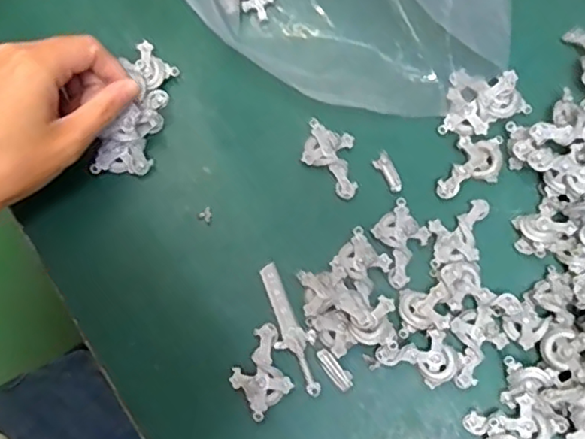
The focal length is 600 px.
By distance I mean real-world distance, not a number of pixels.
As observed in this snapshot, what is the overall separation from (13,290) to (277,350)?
34.11 inches

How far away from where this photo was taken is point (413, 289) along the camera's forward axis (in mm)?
353

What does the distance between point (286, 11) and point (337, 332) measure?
0.205 meters

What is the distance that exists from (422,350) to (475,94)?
158 mm

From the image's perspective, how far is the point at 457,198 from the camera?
36.4 cm

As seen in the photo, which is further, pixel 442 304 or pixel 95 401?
pixel 95 401

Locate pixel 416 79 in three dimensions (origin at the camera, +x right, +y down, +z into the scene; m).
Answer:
(0.074, -0.084, 0.362)

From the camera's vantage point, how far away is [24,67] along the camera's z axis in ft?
0.940

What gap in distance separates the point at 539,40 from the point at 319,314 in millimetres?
232

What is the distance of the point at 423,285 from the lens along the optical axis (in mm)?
353

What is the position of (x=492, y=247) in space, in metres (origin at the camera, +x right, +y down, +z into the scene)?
(0.119, 0.017, 0.359)

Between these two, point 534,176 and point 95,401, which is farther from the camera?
point 95,401

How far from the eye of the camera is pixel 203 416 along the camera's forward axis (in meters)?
0.332

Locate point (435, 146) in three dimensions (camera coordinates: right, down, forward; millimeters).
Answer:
(88, -45, 371)

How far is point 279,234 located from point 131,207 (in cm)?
9.1

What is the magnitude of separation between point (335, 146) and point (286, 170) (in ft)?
0.110

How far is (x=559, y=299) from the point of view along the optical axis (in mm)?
347

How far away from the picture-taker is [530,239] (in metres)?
0.353

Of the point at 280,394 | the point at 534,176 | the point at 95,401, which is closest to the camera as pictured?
the point at 280,394

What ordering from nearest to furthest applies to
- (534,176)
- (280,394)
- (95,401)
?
1. (280,394)
2. (534,176)
3. (95,401)

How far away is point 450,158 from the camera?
368 mm

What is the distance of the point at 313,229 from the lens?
14.10 inches
